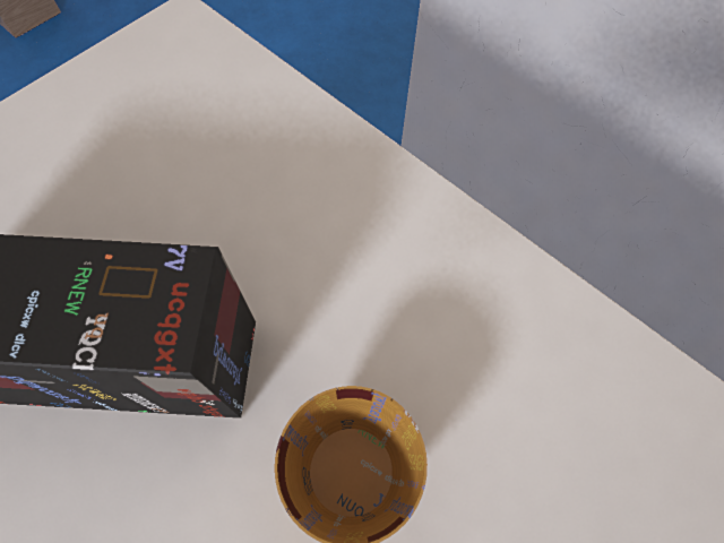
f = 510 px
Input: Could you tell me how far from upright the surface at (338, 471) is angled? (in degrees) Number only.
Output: 90
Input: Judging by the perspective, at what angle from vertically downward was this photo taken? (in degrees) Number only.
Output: 26
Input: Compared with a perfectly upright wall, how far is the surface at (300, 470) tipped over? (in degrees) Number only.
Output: 13
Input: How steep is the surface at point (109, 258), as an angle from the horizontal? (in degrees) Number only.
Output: 0
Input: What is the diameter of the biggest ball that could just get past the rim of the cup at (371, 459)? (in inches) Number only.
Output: 2.3
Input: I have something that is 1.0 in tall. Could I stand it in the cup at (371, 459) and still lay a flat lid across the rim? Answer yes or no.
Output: yes
